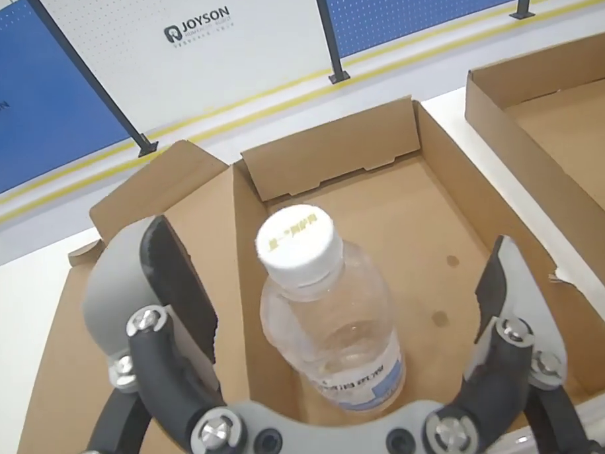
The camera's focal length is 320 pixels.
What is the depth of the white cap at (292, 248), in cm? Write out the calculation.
Physical span ≈ 2.8 cm
Edge pixels: (264, 265), (334, 225)
Span in the image = √((334 − 264)² + (265 − 225)²) = 81 px
Distance = focal length × physical span / span in the image = 320 × 2.8 / 81 = 11.1 cm
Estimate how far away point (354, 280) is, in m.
0.13
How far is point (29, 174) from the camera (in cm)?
221.6
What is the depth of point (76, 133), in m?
2.11
